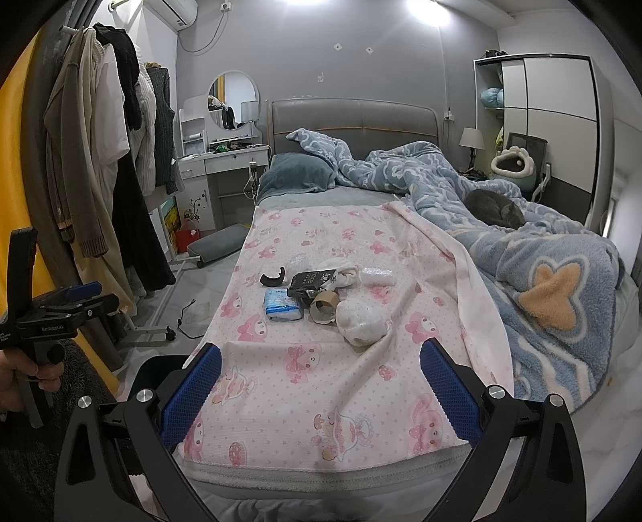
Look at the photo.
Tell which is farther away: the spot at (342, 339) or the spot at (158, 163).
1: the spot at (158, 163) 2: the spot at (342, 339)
1
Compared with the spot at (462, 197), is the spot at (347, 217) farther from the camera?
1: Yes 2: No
2
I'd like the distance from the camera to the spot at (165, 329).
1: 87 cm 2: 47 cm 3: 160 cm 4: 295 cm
1
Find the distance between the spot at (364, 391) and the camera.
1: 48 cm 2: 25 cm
2
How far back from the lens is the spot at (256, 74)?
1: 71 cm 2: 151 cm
2
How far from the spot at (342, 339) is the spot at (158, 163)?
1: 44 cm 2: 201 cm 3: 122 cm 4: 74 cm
3
